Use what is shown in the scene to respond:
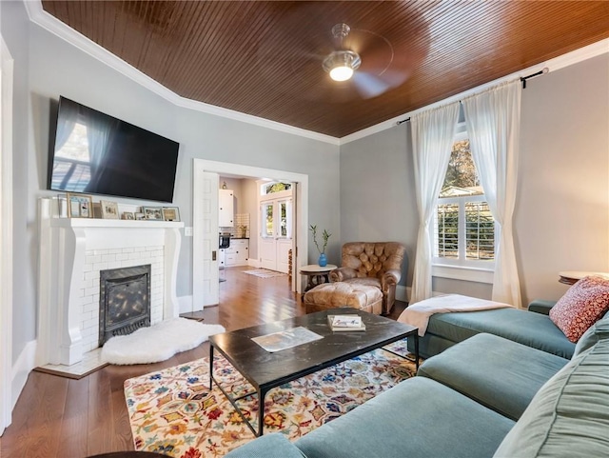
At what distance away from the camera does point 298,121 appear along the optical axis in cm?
471

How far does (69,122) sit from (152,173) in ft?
3.19

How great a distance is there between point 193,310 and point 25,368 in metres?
1.92

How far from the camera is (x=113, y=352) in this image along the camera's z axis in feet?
7.97

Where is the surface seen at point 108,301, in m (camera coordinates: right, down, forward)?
(-1.98, 0.73, 2.78)

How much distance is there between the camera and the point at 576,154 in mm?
2848

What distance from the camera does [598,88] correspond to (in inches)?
107

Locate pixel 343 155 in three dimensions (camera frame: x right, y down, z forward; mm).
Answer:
(779, -1482, 5590)

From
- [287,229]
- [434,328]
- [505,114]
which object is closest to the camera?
[434,328]

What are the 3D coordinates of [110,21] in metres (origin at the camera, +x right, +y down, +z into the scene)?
(-1.70, -1.82, 2.43)

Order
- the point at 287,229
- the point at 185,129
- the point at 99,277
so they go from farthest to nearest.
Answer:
the point at 287,229 → the point at 185,129 → the point at 99,277

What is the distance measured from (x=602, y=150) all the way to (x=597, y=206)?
538 mm

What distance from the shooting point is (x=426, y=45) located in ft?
8.98

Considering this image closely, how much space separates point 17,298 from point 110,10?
239 centimetres

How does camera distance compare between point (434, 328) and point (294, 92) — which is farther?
point (294, 92)

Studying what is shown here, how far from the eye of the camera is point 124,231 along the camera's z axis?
2.95m

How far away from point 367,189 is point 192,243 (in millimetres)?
3101

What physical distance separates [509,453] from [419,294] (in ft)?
12.3

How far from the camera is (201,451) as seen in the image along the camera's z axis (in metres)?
1.44

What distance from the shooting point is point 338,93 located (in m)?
3.68

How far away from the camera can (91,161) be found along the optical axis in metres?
2.69

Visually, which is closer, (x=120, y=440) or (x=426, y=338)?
(x=120, y=440)

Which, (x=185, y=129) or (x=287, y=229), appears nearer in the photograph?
(x=185, y=129)
